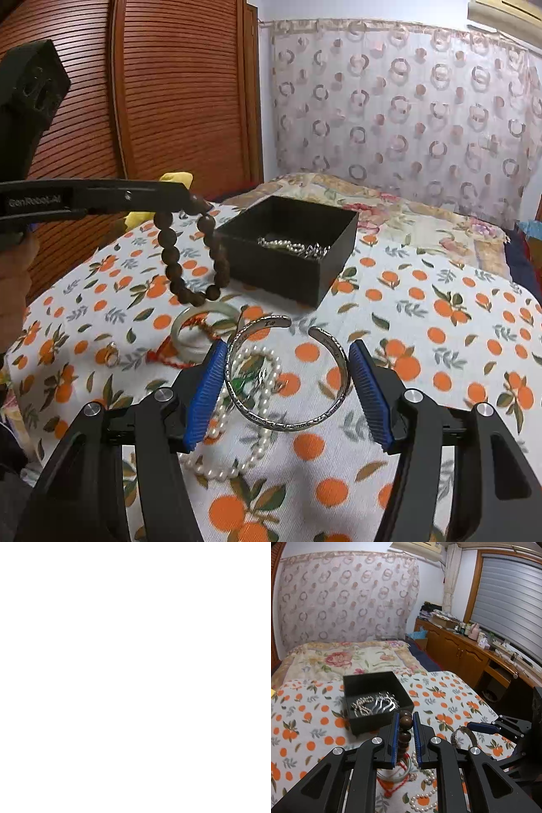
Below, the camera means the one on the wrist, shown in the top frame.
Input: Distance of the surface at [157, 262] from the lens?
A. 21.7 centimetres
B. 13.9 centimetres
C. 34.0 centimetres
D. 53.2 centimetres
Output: C
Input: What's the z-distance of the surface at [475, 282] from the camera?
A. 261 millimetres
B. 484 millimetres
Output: A
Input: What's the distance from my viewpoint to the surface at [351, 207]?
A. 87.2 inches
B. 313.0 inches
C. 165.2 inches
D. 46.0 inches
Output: D
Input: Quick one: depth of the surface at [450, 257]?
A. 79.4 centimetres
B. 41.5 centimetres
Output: A
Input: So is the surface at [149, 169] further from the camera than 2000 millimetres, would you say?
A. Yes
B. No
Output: B
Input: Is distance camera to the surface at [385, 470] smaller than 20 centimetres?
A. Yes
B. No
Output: A
